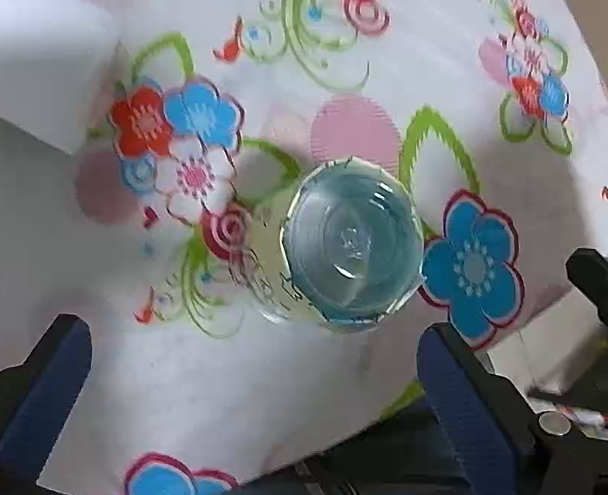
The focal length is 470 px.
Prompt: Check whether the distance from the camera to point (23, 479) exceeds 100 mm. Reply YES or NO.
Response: NO

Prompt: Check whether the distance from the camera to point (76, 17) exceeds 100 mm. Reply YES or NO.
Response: YES

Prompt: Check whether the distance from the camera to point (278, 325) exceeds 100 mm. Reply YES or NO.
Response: YES

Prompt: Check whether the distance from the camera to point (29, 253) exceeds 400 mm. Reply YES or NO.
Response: NO

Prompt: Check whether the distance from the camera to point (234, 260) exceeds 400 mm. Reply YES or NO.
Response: NO

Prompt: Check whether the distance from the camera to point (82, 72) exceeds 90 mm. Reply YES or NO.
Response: YES

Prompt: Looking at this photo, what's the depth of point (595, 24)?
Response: 1011 mm

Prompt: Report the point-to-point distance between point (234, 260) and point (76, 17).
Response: 135 mm

